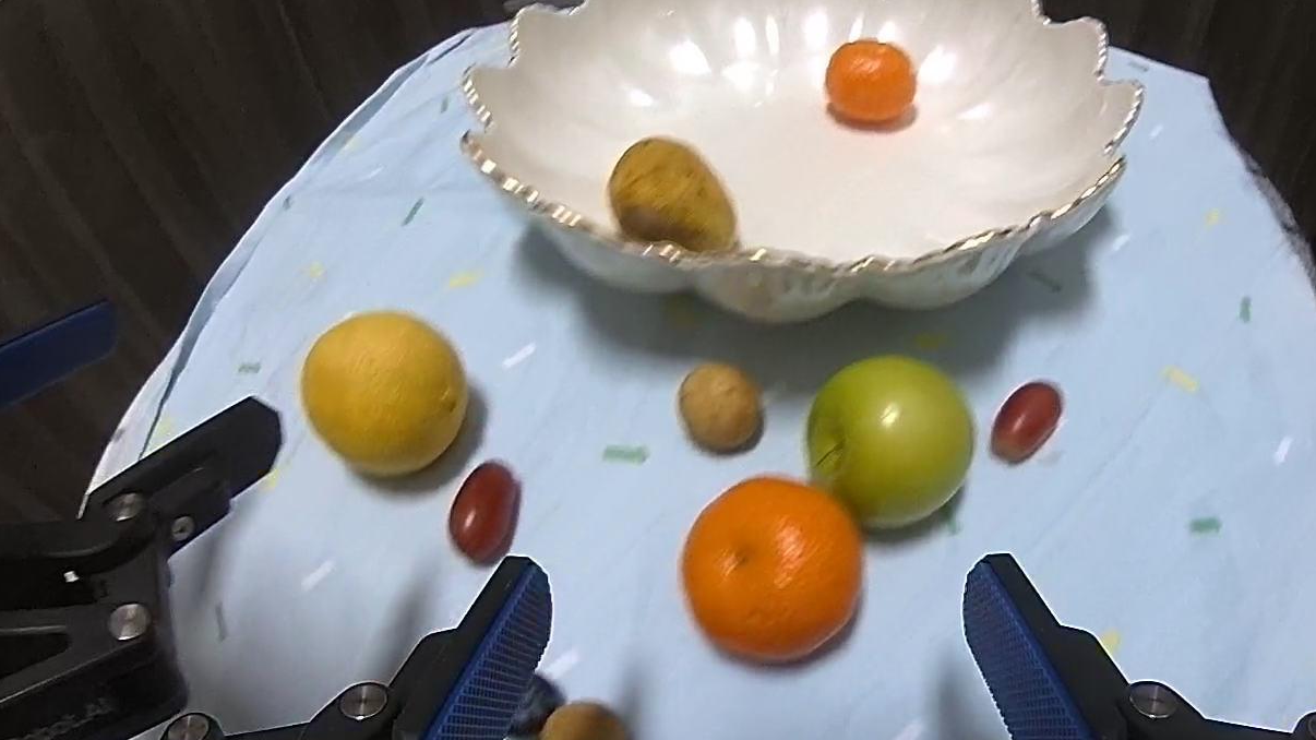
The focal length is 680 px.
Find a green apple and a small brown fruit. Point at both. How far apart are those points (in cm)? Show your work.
Green apple: pixel (890, 439), depth ≈ 16.8 cm
Small brown fruit: pixel (719, 406), depth ≈ 20.1 cm
Gap across the image ≈ 4.5 cm
Depth gap = 20.1 − 16.8 = 3.3 cm
Straight-line distance = √(gap across the image² + depth gap²) = √(4.5² + 3.3²) = 5.6 cm
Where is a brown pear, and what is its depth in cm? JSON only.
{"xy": [669, 197], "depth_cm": 21.4}
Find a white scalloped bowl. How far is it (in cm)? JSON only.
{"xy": [551, 99], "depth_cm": 28.9}
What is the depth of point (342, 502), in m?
0.203
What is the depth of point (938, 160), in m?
0.291
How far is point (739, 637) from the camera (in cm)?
15.3
